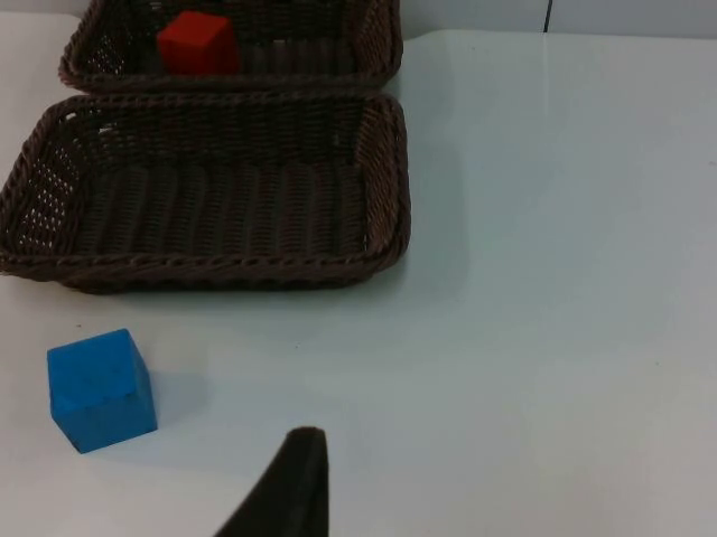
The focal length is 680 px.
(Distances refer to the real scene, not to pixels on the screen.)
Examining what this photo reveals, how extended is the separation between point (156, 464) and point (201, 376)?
66 mm

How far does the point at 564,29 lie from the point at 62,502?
644 millimetres

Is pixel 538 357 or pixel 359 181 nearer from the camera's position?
pixel 538 357

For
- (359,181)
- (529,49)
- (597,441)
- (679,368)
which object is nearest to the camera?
(597,441)

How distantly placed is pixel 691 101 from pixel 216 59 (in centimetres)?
44.1

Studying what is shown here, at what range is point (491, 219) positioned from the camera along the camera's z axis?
553 millimetres

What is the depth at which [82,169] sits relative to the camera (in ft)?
1.893

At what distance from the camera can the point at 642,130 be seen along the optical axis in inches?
24.29

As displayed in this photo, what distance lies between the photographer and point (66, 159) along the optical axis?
0.565 meters

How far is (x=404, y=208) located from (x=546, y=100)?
0.258 m

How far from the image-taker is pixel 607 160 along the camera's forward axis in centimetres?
59.3

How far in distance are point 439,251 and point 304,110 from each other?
0.538ft

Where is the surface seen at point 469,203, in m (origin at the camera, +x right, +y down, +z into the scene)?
(0.093, -0.071, 0.566)

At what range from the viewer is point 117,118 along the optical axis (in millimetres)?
575

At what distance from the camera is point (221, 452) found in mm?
430

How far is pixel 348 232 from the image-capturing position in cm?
53.3

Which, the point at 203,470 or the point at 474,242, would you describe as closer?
the point at 203,470

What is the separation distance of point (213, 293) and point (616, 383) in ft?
0.954

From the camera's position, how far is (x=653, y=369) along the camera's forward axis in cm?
45.6

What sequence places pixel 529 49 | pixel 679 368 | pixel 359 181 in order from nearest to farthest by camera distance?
pixel 679 368 → pixel 359 181 → pixel 529 49

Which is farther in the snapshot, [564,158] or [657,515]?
[564,158]

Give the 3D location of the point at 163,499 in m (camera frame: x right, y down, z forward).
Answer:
(-0.116, 0.127, 0.412)

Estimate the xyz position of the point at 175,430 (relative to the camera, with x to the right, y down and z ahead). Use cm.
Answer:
(-11.7, 9.1, 44.2)
